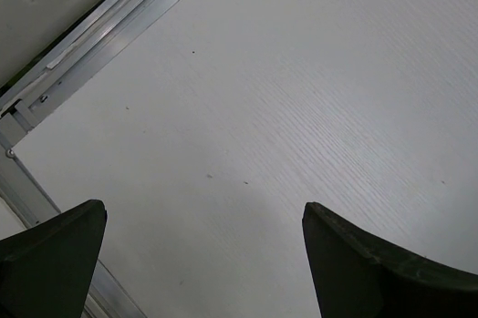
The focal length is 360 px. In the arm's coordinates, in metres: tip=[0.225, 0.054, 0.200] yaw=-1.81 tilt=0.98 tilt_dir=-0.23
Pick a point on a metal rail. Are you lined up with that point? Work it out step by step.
Metal rail: at (94, 48)
Spot straight below the gripper: (215, 206)
Offset right in the picture ≈ -0.129 m
Offset up in the picture ≈ 0.166 m
Picture right, in the arm's axes = (cos(yaw), sin(yaw)) = (cos(-1.81), sin(-1.81)) = (-0.237, -0.972)
Picture up, in the arm's axes = (-sin(yaw), cos(yaw)) = (0.972, -0.237)
Move = offset right · picture right + offset up · picture up = -0.129 · (-0.237, -0.972) + 0.166 · (0.972, -0.237) = (0.192, 0.086) m
Target = tip + move = (0.225, 0.054) + (0.192, 0.086) = (0.417, 0.140) m
Length of the move = √(0.192² + 0.086²) = 0.210 m
Lined up (within 0.02 m)? 0.210 ≥ 0.02, so no
